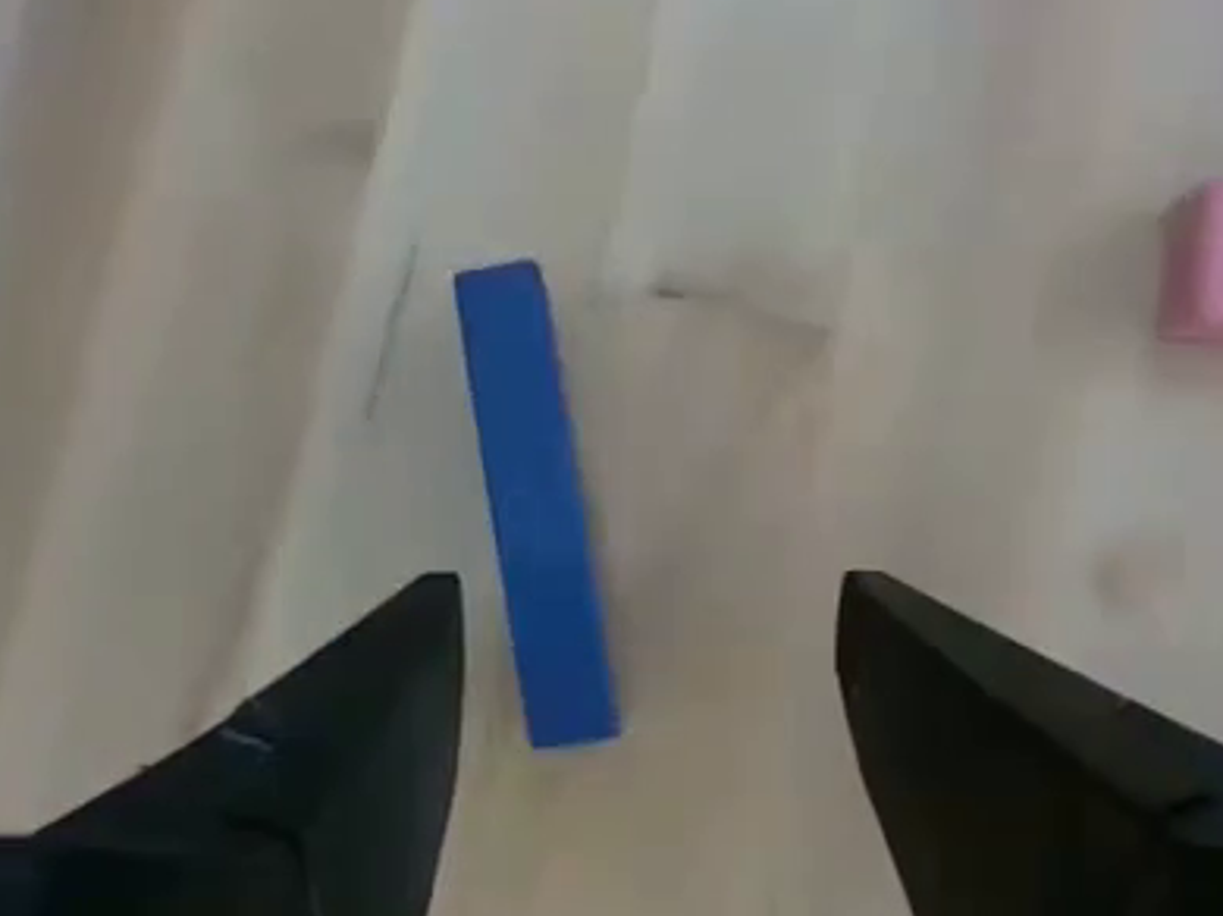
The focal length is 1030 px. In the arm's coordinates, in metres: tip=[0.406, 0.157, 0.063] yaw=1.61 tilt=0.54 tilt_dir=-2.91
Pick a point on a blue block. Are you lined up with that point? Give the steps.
Blue block: at (537, 506)
Spot straight below the gripper: (683, 625)
Offset right in the image: about -0.022 m
Offset up in the image: about 0.018 m
Image right, in the arm's axes = (cos(yaw), sin(yaw)) = (cos(1.61), sin(1.61)) = (-0.039, 0.999)
Image up, in the arm's axes = (-sin(yaw), cos(yaw)) = (-0.999, -0.039)
Move = offset right * image right + offset up * image up = -0.022 * (-0.039, 0.999) + 0.018 * (-0.999, -0.039) = (-0.017, -0.023) m
New position = tip + move = (0.406, 0.157) + (-0.017, -0.023) = (0.389, 0.134) m
Length of the move = sqrt((-0.017)^2 + (-0.023)^2) = 0.029 m
Lined up (within 0.02 m)? 0.029 >= 0.02, so no
